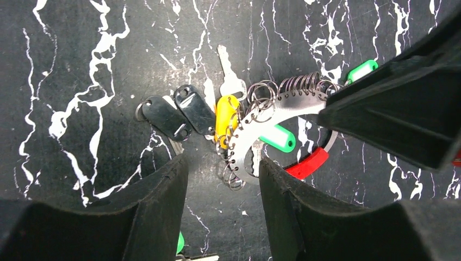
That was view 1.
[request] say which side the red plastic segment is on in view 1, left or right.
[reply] right
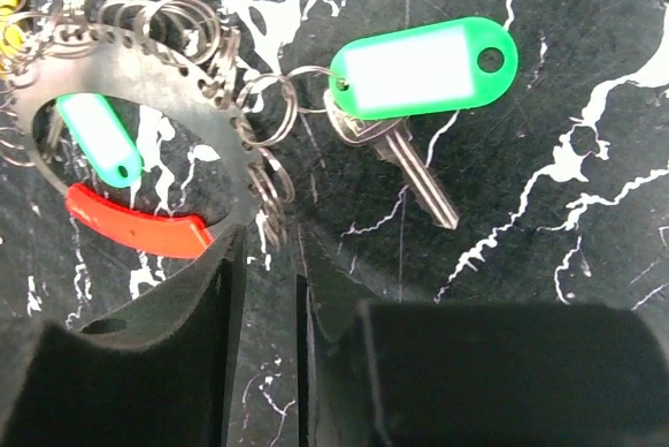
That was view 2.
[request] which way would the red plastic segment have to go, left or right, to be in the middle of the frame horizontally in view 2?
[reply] right
